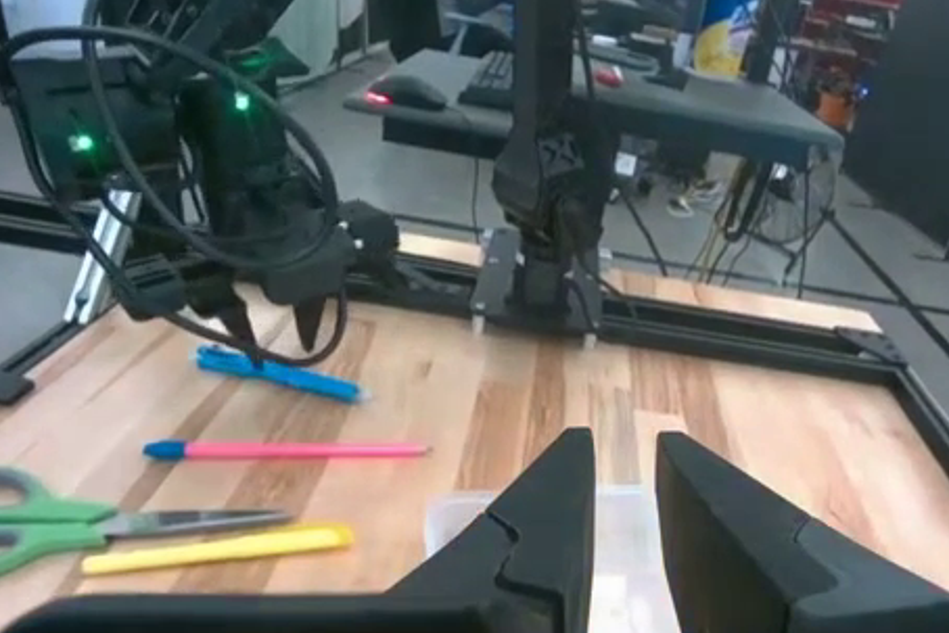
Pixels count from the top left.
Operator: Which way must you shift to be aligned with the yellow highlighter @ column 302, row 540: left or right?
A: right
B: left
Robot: B
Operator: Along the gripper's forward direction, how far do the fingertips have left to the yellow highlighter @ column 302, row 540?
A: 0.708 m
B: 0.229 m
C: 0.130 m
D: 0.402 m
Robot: B
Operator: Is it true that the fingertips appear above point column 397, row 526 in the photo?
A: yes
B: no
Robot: A
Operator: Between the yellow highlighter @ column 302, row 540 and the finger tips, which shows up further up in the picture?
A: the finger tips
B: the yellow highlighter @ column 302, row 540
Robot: A
